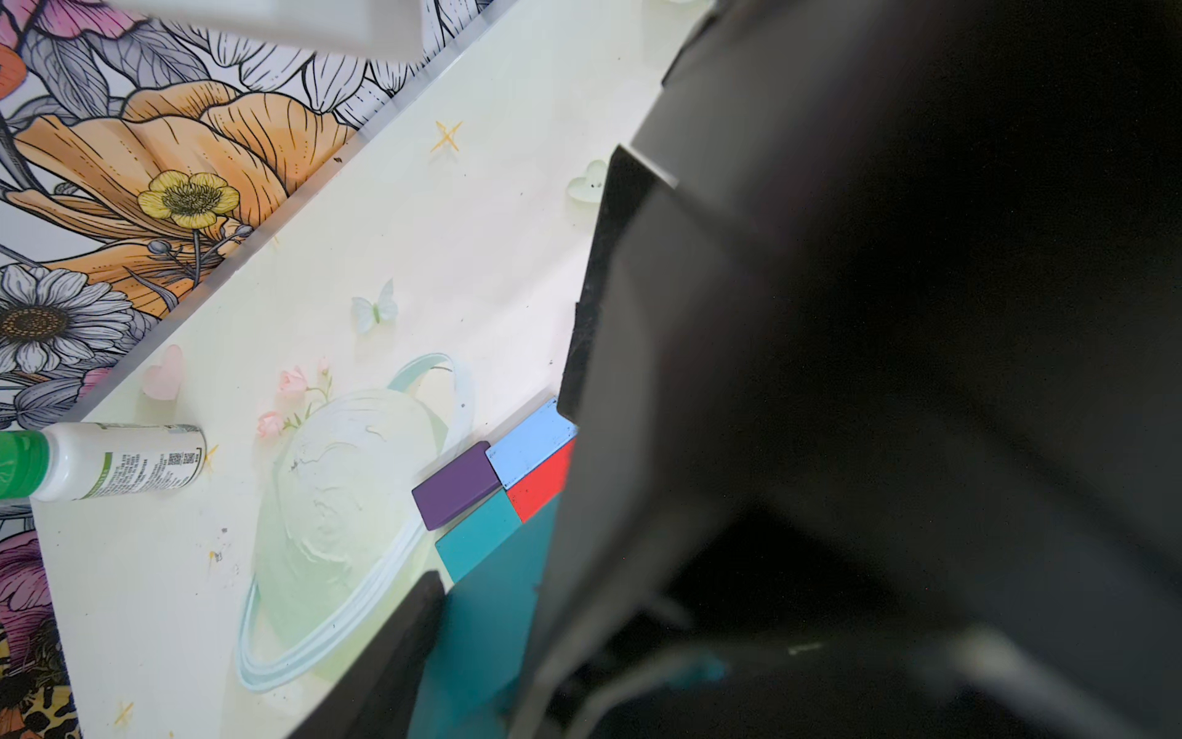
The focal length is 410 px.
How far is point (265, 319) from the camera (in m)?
0.369
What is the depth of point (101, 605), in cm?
36.5
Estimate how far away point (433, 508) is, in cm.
28.6
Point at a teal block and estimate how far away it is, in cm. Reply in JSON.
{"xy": [490, 524], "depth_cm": 27.4}
